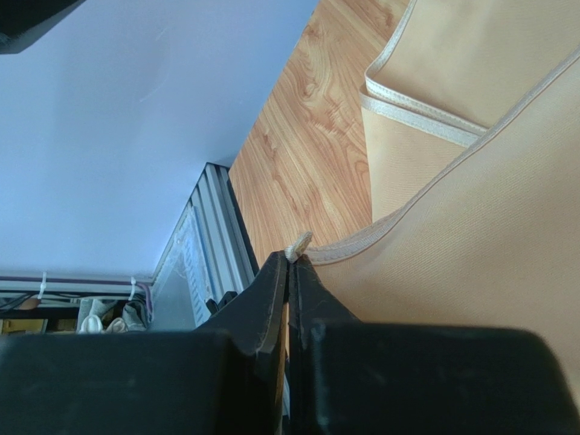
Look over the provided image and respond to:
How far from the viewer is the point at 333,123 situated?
342 millimetres

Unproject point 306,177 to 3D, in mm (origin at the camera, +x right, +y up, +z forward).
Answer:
(16, 37, 365)

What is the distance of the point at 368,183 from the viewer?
29.7cm

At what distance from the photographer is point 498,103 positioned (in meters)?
0.219

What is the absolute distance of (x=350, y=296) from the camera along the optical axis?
148 mm

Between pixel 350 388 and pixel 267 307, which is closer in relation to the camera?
pixel 350 388

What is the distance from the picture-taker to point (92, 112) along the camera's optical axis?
1.531 feet

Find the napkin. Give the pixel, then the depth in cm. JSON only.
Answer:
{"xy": [542, 208], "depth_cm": 16.8}

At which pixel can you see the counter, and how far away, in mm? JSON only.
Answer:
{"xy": [306, 154], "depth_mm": 370}

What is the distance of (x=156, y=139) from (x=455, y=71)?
39.6 centimetres

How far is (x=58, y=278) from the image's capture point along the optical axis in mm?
637

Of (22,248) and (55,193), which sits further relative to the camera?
(22,248)

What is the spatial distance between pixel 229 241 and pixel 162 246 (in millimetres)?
246

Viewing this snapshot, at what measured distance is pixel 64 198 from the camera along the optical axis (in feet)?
1.776

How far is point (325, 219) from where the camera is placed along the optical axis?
0.334 meters

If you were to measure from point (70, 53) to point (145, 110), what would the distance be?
0.331 ft

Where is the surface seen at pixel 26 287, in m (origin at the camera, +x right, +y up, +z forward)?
(-0.416, -0.110, 0.607)

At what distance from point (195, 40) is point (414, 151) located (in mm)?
307

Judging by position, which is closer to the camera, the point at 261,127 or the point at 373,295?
the point at 373,295
